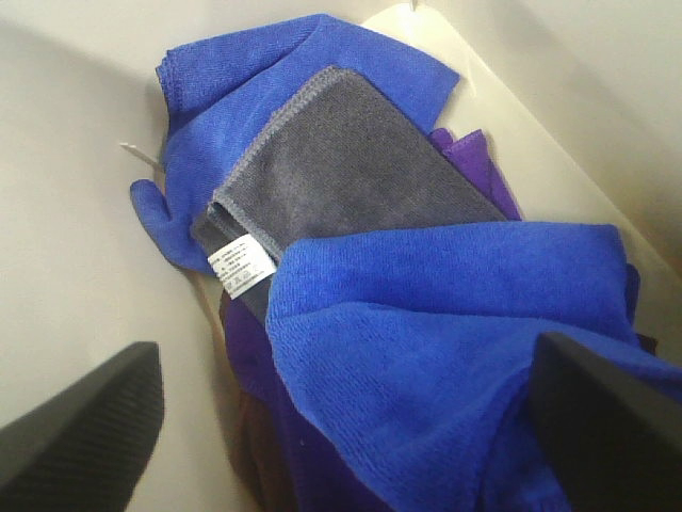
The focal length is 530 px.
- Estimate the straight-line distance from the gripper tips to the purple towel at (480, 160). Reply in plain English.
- Straight-line range from the fingertips to the purple towel at (480, 160): 17.4 cm.
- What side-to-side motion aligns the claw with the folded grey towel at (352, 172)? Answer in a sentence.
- For the fingers to line up with the folded grey towel at (352, 172), the hand should shift 0.8 cm right.
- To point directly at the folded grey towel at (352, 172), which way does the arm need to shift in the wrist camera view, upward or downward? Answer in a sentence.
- To line up on the folded grey towel at (352, 172), the camera view shows the gripper should go up.
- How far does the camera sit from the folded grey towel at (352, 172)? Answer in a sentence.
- The camera sees the folded grey towel at (352, 172) at a depth of 23.9 cm.
